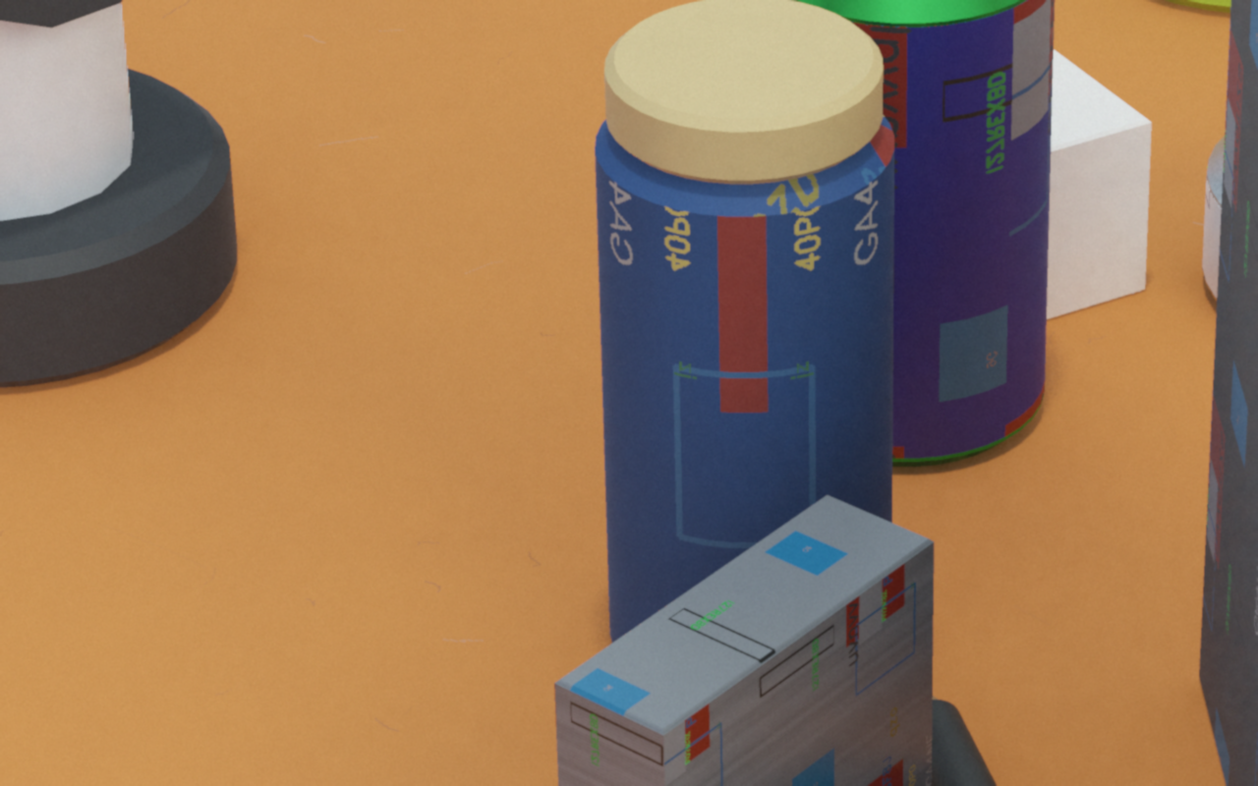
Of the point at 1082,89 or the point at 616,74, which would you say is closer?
the point at 616,74

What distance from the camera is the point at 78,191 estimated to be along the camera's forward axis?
116.1cm

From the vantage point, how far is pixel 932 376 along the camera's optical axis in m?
1.100

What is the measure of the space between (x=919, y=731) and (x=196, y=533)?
0.675 ft

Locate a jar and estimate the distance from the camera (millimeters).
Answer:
[739, 287], 972 millimeters

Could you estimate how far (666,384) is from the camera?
38.98 inches

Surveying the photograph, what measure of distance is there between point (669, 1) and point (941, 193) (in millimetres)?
261

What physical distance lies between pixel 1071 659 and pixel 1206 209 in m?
0.165

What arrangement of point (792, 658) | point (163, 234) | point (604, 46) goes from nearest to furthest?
point (792, 658)
point (163, 234)
point (604, 46)

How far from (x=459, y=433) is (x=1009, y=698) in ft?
0.543

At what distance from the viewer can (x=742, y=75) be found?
972mm

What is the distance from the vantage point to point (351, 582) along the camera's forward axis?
1083 millimetres

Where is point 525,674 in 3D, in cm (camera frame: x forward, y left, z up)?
(105.0, 2.3, -6.2)

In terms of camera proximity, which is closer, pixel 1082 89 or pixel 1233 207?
pixel 1233 207

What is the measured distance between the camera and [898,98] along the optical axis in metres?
1.062

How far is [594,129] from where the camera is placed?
126.0cm

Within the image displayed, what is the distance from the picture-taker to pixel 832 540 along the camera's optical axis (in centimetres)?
95.4

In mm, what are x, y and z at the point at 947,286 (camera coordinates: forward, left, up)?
(1088, -72, 24)
